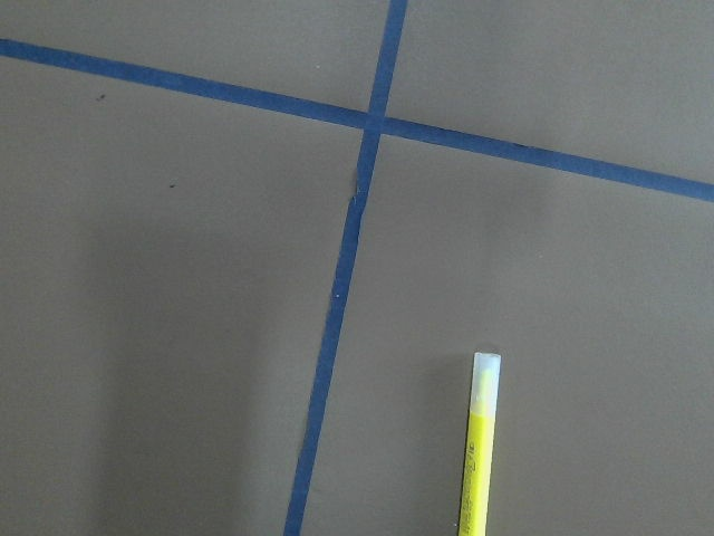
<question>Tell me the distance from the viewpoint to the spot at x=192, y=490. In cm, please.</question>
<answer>It's roughly 31.3 cm from the lens.</answer>
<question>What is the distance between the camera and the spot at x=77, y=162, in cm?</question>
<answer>30.2 cm.</answer>
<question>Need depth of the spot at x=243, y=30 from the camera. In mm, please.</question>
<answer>Approximately 302 mm.</answer>
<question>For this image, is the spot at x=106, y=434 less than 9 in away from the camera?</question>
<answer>No</answer>
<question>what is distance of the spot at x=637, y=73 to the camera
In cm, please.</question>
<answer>31.0 cm or so.</answer>
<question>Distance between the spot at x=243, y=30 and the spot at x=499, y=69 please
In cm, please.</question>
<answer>That's roughly 15.3 cm.</answer>
